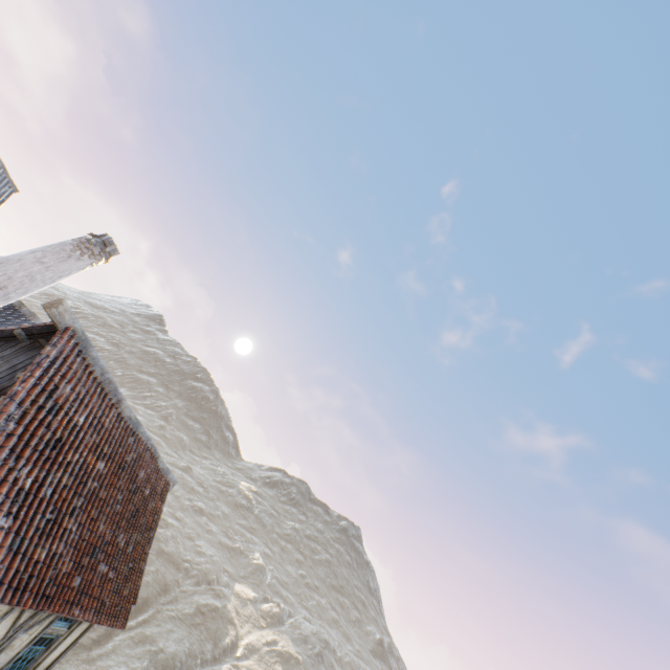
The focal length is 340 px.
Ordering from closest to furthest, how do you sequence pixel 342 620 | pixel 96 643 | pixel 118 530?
pixel 118 530
pixel 96 643
pixel 342 620

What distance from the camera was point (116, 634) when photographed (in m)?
26.7

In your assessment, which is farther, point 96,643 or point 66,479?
point 96,643

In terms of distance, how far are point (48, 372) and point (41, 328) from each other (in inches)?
38.0

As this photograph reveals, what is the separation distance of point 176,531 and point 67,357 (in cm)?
4909

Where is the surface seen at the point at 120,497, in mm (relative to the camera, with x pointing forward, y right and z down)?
(8344, -5332, 4055)

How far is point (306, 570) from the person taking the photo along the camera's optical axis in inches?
2852

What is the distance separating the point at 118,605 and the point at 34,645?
1824 millimetres

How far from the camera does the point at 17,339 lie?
20.2ft

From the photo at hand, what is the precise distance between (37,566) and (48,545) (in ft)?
1.05

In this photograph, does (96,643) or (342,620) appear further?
(342,620)

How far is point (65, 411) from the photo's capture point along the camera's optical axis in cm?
631

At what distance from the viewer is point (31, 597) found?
5535 mm

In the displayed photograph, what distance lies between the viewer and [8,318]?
967 cm

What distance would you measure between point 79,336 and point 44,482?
2608 millimetres

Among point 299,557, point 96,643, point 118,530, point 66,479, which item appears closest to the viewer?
point 66,479

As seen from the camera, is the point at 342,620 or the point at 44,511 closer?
the point at 44,511

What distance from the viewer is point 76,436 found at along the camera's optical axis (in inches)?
262

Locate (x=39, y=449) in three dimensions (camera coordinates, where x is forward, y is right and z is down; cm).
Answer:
(568, -501, 194)

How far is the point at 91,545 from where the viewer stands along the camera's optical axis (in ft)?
23.7

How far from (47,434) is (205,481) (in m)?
74.9

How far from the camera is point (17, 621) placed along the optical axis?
19.8ft

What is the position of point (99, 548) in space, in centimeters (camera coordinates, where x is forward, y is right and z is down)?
(756, -531, 481)
